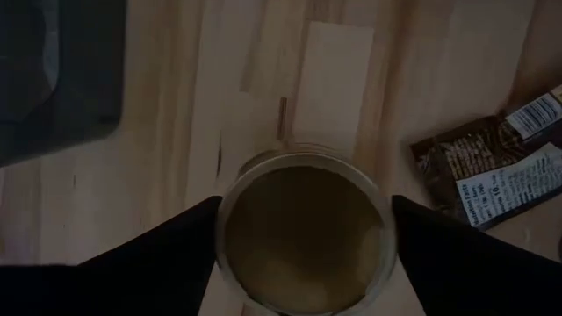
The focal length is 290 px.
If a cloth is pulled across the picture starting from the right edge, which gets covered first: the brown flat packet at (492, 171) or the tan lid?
the brown flat packet
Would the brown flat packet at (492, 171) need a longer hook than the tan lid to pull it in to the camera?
yes
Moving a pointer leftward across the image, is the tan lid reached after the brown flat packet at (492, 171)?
yes
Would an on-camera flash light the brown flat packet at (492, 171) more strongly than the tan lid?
no
